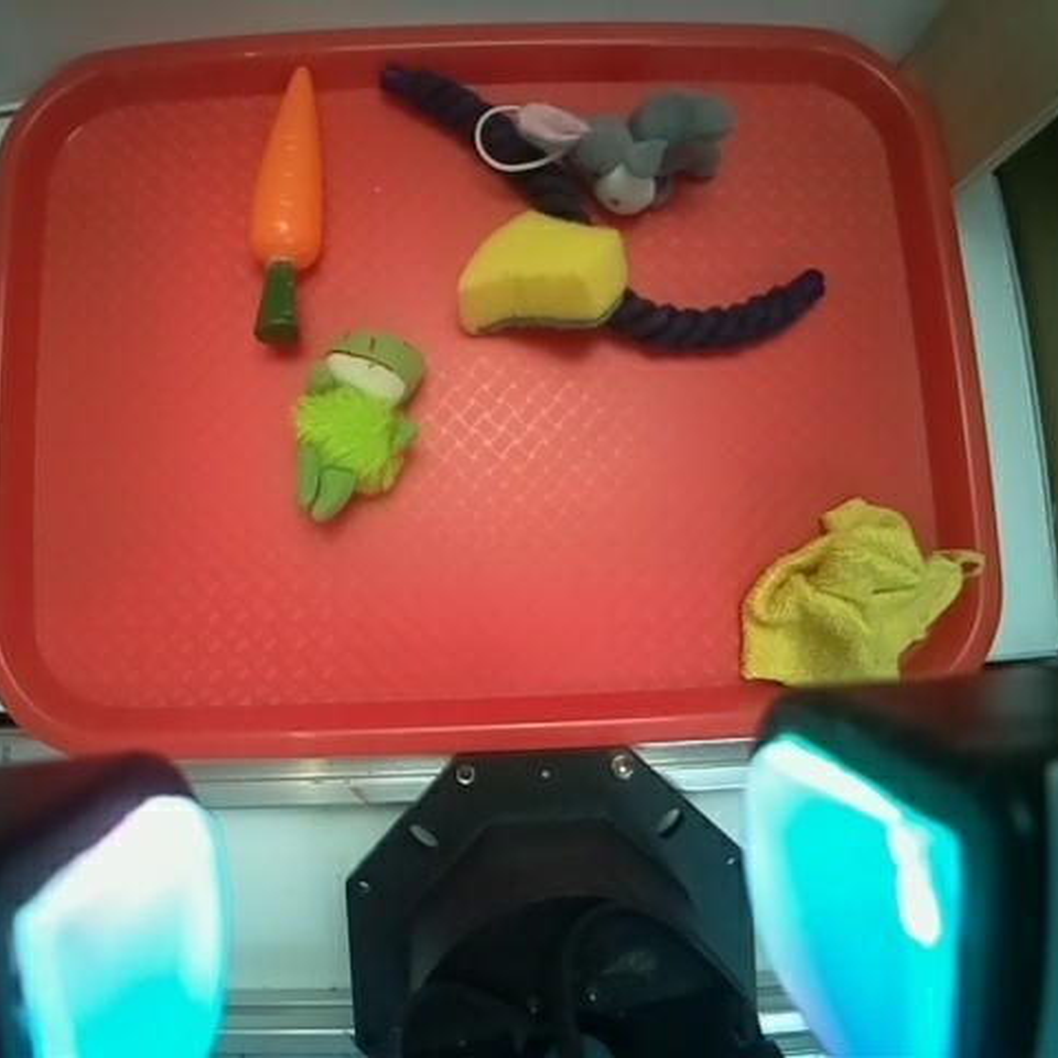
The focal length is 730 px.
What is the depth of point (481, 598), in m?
0.31
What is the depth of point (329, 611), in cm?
30.7
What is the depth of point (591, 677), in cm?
30.6
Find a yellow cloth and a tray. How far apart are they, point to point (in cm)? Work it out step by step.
Yellow cloth: at (838, 611), depth ≈ 28.6 cm
Tray: at (538, 596), depth ≈ 30.9 cm
Offset across the image ≈ 11.8 cm
Depth offset = 30.9 − 28.6 = 2.3 cm
Distance = √(offset across the image² + depth offset²) = √(11.8² + 2.3²) = 12.0 cm
